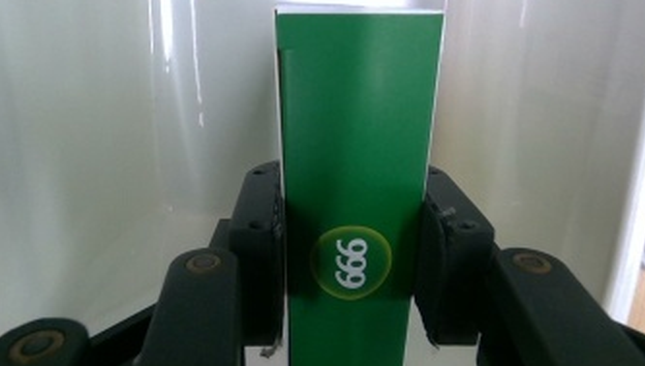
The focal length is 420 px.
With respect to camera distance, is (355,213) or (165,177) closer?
(355,213)

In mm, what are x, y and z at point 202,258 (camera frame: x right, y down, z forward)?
(-21, 13, 72)

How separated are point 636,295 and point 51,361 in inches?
12.17

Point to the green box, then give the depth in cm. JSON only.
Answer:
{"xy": [355, 194], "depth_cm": 8.4}

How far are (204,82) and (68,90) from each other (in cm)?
6.8

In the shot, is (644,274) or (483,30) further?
(644,274)

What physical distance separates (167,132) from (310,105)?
16.2cm

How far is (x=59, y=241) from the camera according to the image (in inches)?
5.88

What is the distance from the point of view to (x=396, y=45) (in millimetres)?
75

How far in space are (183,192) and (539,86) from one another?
0.198 meters

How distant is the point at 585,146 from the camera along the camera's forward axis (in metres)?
0.234

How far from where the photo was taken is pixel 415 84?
78mm

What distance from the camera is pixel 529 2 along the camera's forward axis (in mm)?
210

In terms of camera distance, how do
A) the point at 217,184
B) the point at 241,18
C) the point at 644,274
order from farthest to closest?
the point at 644,274, the point at 217,184, the point at 241,18

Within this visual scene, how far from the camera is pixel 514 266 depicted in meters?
0.072

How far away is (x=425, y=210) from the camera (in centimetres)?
8.7

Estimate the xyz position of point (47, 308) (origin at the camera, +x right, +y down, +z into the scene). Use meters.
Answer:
(-0.091, 0.042, 0.137)

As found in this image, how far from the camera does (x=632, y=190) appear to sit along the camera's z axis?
9.11 inches
